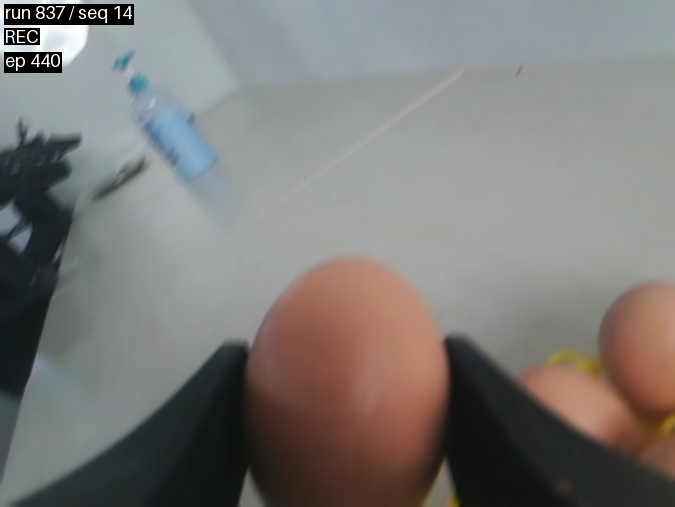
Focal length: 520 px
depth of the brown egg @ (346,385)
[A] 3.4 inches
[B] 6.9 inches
A
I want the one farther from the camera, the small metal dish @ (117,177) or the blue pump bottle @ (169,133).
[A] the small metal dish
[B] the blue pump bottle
A
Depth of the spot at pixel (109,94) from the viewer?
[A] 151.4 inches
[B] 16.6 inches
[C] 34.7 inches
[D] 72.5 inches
D
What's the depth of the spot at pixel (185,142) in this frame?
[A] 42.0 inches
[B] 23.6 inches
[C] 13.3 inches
A
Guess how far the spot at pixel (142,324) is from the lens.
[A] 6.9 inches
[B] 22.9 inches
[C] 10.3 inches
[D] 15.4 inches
B
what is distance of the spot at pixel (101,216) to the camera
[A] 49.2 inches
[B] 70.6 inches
A
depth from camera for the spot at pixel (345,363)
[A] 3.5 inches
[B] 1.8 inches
A
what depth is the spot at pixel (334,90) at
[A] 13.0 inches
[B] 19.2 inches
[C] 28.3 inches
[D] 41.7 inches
D
